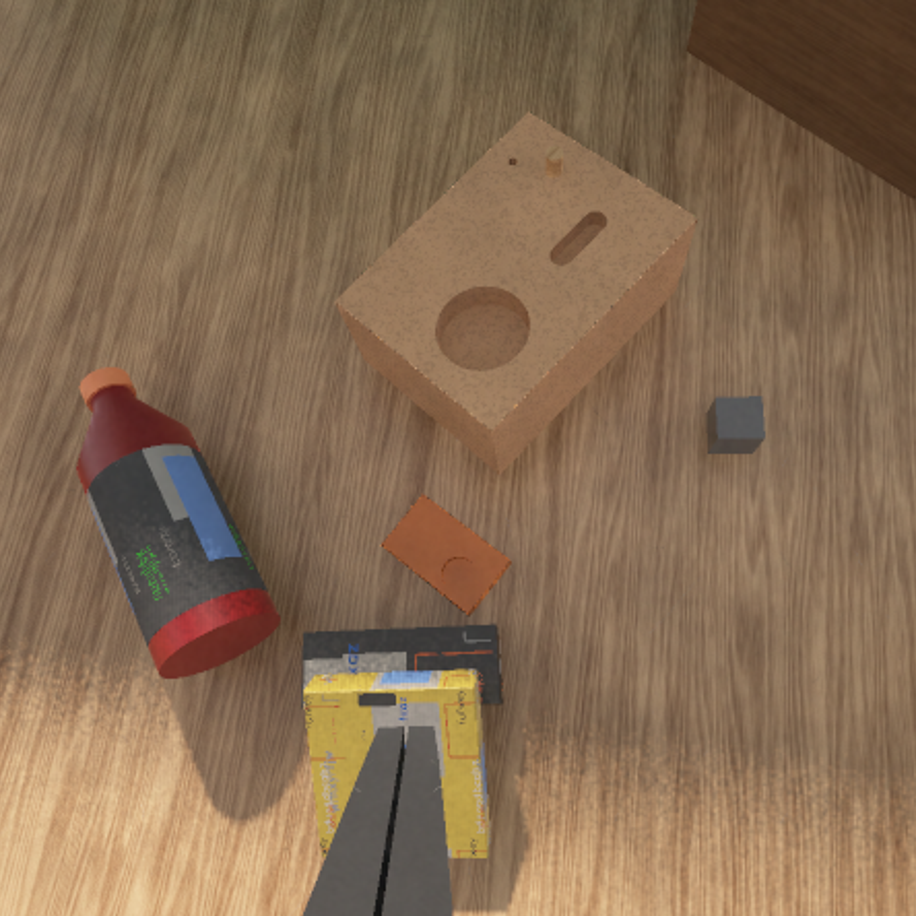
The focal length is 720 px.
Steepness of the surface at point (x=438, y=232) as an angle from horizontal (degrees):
0
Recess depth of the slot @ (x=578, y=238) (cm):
1
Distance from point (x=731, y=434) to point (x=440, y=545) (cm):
17
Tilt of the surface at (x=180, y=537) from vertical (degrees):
65
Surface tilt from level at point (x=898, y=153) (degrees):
90
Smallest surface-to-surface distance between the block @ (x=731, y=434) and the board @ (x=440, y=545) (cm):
13
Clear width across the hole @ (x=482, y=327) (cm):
5
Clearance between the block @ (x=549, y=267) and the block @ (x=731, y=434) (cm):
6
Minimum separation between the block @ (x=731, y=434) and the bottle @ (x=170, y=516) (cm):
26
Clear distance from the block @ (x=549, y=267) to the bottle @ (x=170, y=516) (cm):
11
